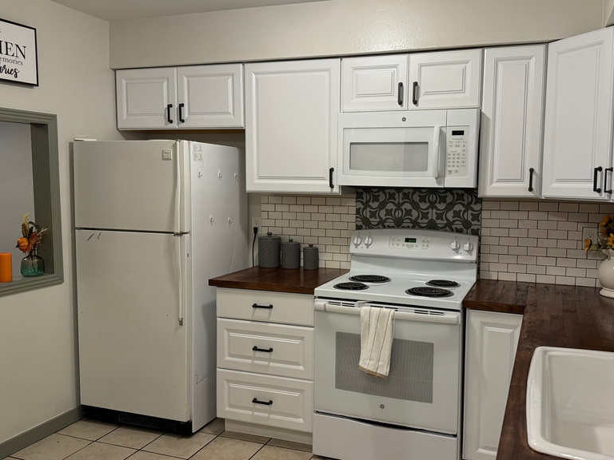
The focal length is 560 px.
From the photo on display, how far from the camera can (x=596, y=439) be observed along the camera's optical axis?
1468 mm

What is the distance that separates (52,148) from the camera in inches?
127

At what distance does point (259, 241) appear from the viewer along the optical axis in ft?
11.7

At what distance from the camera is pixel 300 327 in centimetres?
301

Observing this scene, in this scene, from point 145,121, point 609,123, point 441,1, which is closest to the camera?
point 609,123

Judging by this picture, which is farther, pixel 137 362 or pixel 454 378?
pixel 137 362

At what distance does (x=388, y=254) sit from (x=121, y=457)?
1.81 metres

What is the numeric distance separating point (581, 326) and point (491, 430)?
825 millimetres

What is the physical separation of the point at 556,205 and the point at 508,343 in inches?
35.5

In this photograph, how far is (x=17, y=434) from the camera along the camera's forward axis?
10.2 feet

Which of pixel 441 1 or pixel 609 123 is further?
pixel 441 1

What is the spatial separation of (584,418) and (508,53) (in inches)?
72.7

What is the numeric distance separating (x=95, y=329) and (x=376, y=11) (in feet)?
7.90

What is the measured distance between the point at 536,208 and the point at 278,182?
147 centimetres

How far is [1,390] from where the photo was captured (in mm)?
3020

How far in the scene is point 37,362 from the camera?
10.6ft

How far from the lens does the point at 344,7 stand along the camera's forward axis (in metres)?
3.02

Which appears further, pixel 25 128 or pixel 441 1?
pixel 25 128

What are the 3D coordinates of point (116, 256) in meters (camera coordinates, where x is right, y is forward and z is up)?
(-1.08, 3.28, -0.15)

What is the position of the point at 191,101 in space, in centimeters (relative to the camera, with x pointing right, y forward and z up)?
(-69, 343, 77)

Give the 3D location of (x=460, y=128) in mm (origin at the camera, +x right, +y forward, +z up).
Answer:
(777, 2792, 513)

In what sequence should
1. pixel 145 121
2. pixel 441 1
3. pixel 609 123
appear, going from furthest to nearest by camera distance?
pixel 145 121 → pixel 441 1 → pixel 609 123

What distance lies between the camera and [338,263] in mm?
3551
